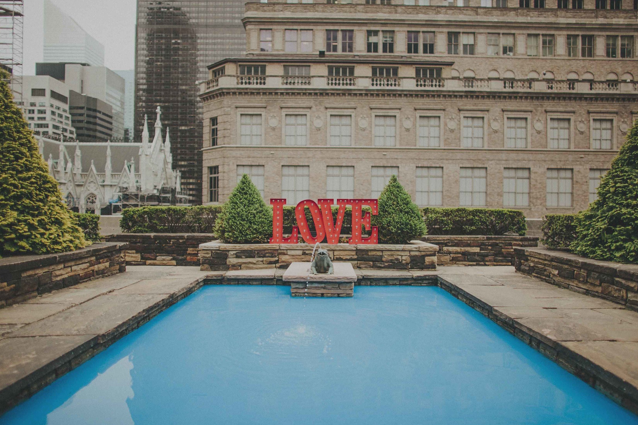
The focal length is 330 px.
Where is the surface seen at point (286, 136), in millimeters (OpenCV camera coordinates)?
(-2353, -5574, 24173)

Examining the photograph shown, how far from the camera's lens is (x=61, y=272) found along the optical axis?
6730mm

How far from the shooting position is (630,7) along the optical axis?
29480mm

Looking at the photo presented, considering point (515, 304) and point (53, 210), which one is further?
point (53, 210)

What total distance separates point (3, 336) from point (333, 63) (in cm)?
2482

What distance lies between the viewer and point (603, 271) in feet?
20.1

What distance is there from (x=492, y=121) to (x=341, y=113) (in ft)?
36.4

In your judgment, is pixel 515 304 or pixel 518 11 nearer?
pixel 515 304

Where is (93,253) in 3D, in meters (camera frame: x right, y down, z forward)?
(-5.20, 0.93, 7.76)

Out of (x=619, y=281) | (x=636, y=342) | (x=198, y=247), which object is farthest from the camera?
(x=198, y=247)

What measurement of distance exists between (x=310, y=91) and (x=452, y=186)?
12.4 m

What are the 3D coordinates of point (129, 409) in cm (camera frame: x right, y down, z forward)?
(-197, 205, 350)

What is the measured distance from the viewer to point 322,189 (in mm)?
23972

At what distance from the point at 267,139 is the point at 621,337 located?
73.2ft

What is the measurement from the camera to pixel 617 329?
179 inches

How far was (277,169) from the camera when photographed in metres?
24.0

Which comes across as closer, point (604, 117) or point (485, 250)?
point (485, 250)

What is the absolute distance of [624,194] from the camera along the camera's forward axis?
22.2 ft

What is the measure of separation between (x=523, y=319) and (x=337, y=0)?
105 feet

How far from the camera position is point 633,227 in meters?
6.46

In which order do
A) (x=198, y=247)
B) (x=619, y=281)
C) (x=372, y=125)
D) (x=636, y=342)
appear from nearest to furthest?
(x=636, y=342), (x=619, y=281), (x=198, y=247), (x=372, y=125)

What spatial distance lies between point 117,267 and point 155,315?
11.7 feet

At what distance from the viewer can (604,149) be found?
2402cm
